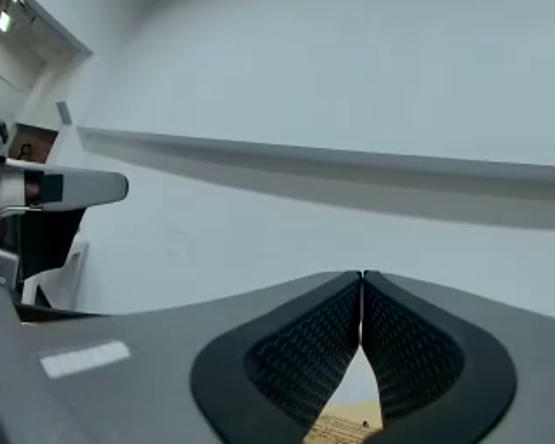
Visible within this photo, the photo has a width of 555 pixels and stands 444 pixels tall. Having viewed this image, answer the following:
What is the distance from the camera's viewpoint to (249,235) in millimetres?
1077

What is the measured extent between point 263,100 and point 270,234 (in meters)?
0.522

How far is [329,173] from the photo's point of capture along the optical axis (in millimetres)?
956

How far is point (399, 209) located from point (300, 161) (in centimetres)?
43.8

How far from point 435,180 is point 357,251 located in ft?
1.161

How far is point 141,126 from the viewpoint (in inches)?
55.78

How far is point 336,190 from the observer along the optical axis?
0.930 m

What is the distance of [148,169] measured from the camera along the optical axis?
5.076ft

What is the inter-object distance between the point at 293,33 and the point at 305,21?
90 millimetres

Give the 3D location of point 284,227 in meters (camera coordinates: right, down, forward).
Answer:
(0.025, 0.020, 1.007)

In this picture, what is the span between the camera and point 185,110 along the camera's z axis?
1238 millimetres

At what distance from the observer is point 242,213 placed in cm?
111.8

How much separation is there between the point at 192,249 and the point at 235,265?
0.826 feet

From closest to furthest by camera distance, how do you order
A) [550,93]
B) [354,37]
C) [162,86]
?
[550,93]
[354,37]
[162,86]

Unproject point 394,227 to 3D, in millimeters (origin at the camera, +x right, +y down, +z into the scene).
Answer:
(366, 29, 798)

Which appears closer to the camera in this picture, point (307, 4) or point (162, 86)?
point (307, 4)

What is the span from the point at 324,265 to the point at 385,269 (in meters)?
0.204

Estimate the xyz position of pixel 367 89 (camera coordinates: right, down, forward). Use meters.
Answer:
(0.287, -0.438, 0.762)

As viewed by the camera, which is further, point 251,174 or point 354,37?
point 251,174

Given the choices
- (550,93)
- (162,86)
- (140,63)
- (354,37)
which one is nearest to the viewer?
(550,93)

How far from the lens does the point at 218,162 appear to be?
4.150 feet

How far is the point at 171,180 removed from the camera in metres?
1.409

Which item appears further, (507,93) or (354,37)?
(354,37)
